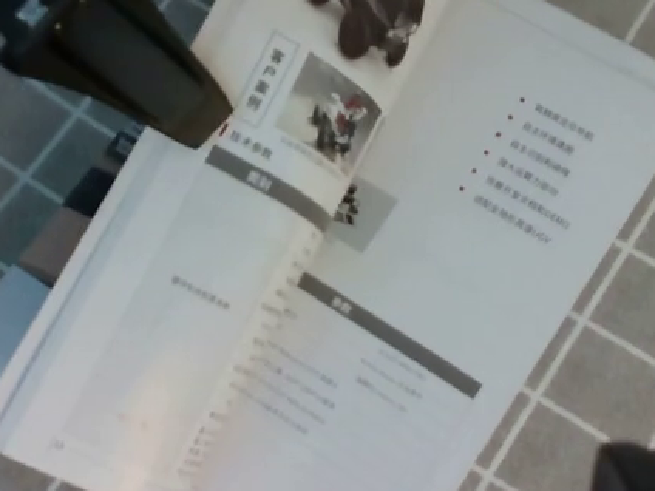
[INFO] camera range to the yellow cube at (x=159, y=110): yellow cube not visible
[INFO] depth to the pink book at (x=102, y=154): not in view
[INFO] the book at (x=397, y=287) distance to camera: 41 centimetres
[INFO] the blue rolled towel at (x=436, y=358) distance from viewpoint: not in this picture
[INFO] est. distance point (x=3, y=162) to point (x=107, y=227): 11 centimetres
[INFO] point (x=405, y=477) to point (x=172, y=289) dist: 13 centimetres
